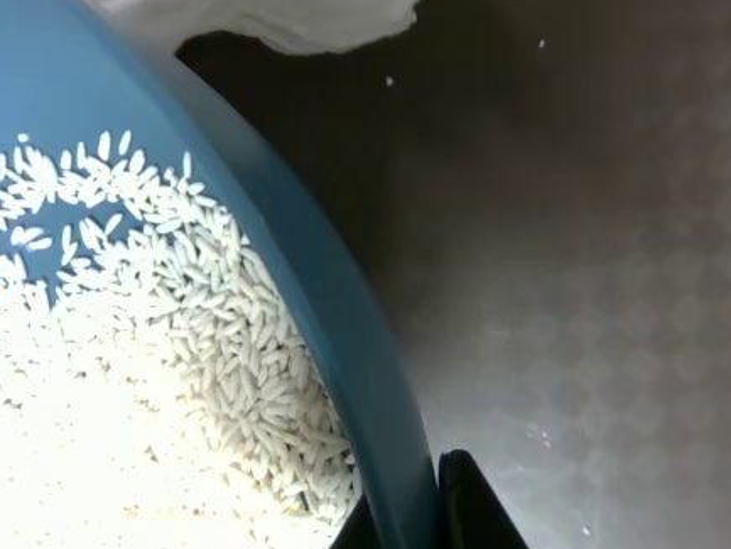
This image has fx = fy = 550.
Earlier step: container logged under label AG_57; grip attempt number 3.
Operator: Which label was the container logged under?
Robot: AG_57
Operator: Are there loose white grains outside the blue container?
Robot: Yes, a few white grains are scattered on the dark surface.
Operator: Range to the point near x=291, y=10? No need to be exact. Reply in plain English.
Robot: From where the picture was taken, the point near x=291, y=10 is about 0.20 m away.
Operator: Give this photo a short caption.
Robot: White grains in a blue container
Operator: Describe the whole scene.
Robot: A blue container with a curved rim holds many white, rice-like grains, some of them washed out by bright light. It is on a dark surface with a faint checked pattern and a few stray grains. Something white is at the top edge, and dark gripper tips show at the bottom.
